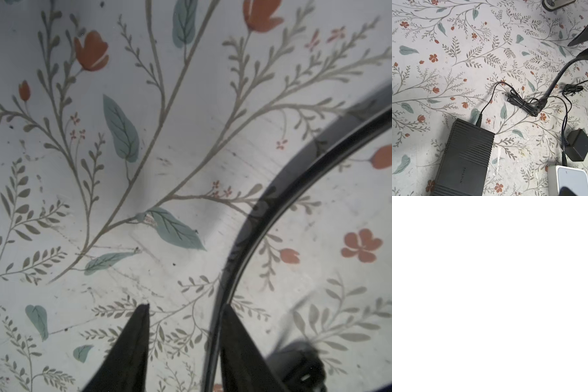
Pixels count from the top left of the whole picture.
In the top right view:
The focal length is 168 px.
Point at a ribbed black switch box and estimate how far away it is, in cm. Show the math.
Position in the image: (460, 177)
Endpoints: (436, 175), (484, 187)
Span in the image = √((484 − 436)² + (187 − 175)²) = 49 px
True span ≈ 6.8 cm
Distance from the camera = focal length × true span / span in the image = 168 × 6.8 / 49 = 23.3 cm
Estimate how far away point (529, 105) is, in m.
0.32
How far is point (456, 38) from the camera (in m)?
0.34
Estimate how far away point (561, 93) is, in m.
0.39
